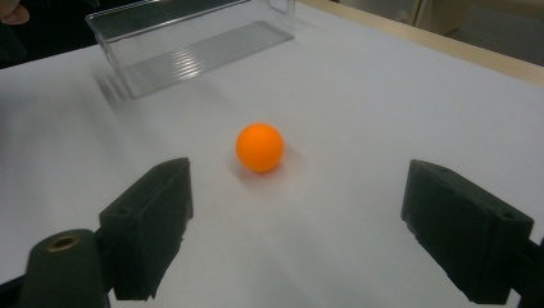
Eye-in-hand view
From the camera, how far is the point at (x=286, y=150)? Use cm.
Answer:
26.2
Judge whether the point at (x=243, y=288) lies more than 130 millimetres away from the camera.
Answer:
yes
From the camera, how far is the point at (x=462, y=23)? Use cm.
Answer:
184.4
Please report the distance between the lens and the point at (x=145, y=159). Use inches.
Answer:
10.4
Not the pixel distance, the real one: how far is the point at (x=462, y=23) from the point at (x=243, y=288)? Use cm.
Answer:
231.4
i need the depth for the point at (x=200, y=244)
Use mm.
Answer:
201
